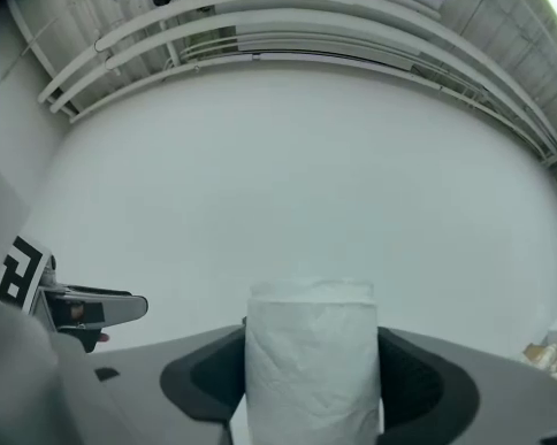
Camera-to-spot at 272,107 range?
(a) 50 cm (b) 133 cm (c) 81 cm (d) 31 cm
c
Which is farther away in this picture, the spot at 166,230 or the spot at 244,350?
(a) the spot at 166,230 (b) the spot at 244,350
a
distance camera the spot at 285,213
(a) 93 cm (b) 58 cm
b
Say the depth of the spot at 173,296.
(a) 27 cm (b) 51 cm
b
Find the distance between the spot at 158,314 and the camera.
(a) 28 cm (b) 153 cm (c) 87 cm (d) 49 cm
d
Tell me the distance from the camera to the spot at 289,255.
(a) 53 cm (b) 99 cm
a
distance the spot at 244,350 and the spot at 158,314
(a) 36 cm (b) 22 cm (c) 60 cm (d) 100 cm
c
